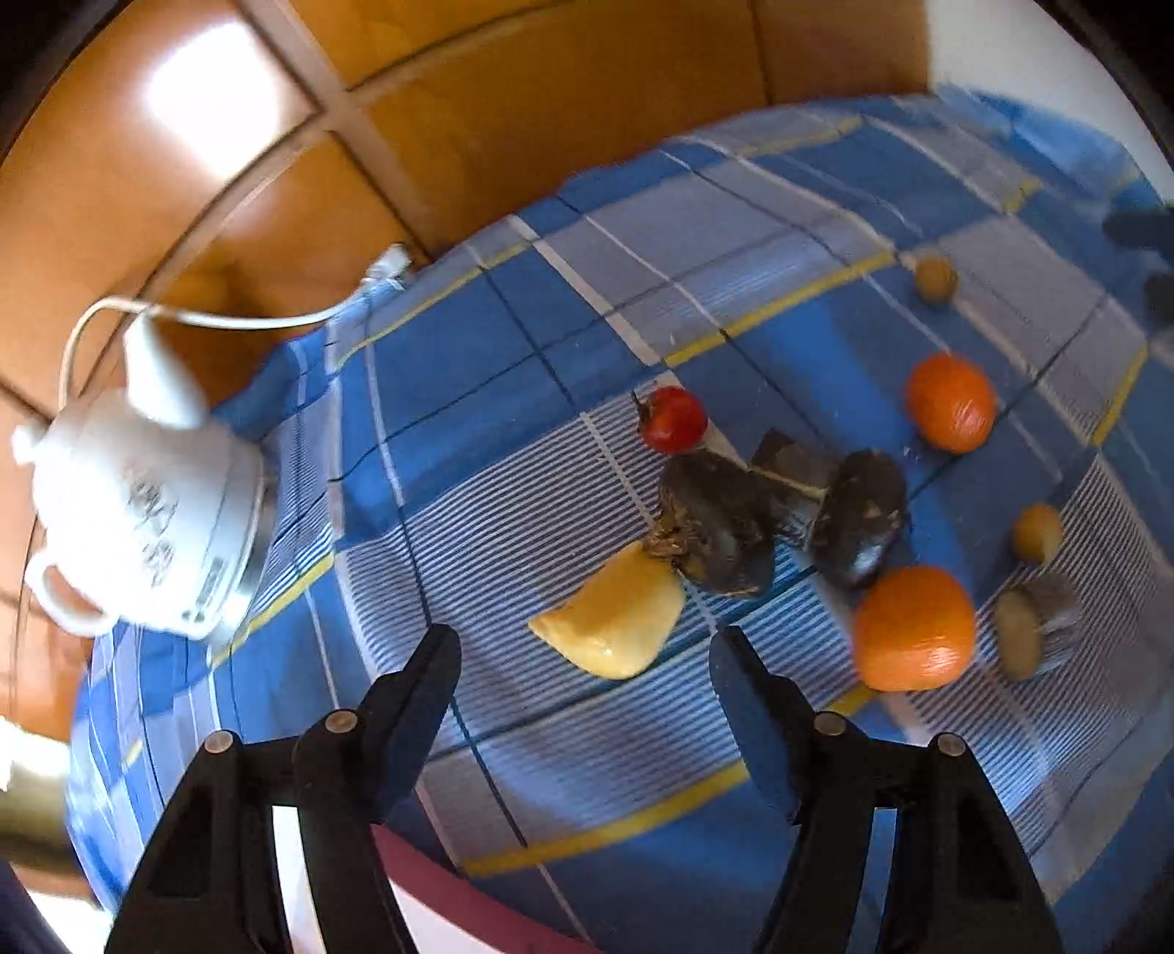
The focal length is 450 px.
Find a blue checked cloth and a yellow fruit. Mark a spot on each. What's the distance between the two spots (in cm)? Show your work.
Blue checked cloth: pixel (458, 455), depth ≈ 20.2 cm
Yellow fruit: pixel (613, 627), depth ≈ 12.7 cm
Difference across the image ≈ 8.9 cm
Depth difference = 20.2 - 12.7 = 7.5 cm
Distance = √(difference across the image² + depth difference²) = √(8.9² + 7.5²) = 11.6 cm
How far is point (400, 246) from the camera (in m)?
0.284
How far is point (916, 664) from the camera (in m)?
0.092
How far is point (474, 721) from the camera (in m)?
0.147
